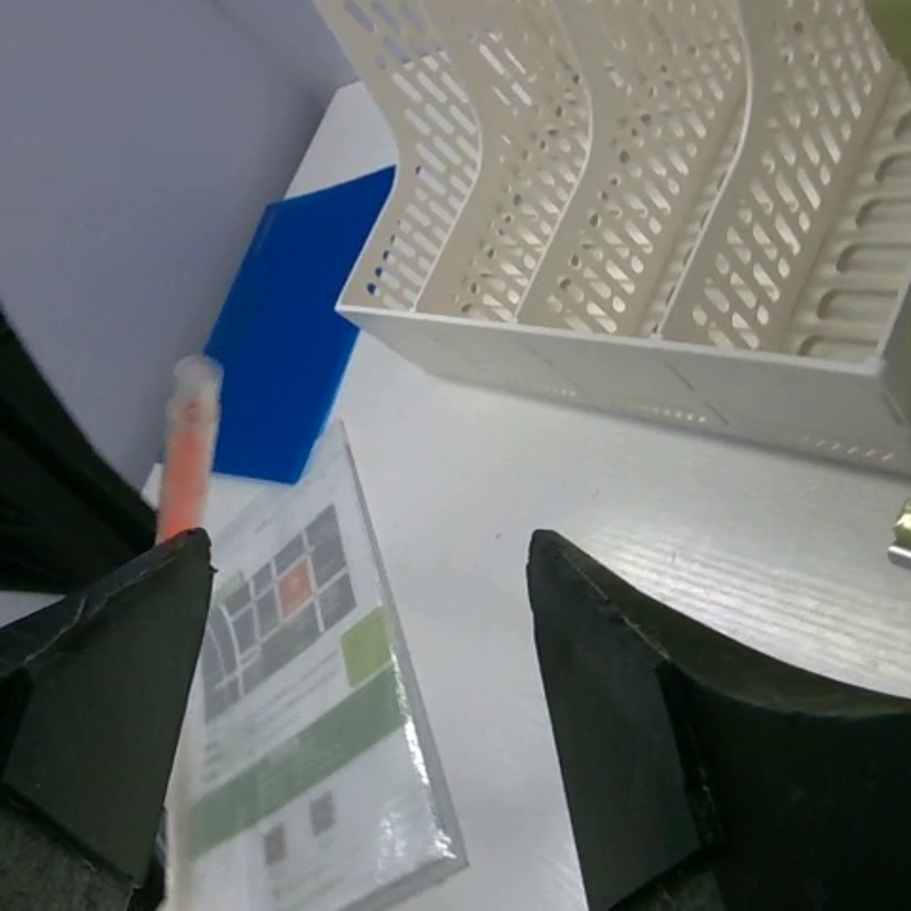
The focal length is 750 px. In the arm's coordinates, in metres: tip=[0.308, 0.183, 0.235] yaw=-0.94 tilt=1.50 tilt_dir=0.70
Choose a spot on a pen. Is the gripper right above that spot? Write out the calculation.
Pen: pixel (185, 456)
Where the gripper would land: (798, 739)
Gap right in the image ≈ -0.013 m
Gap up in the image ≈ 0.011 m
Image right, in the arm's axes = (cos(yaw), sin(yaw)) = (cos(-0.94), sin(-0.94)) = (0.590, -0.808)
Image up, in the arm's axes = (-sin(yaw), cos(yaw)) = (0.808, 0.590)
Move = gap right × image right + gap up × image up = -0.013 × (0.590, -0.808) + 0.011 × (0.808, 0.590) = (0.001, 0.017) m
Target = tip + move = (0.308, 0.183) + (0.001, 0.017) = (0.309, 0.200) m
Length of the move = √(0.001² + 0.017²) = 0.017 m
Lined up (within 0.02 m)? 0.017 < 0.02, so yes
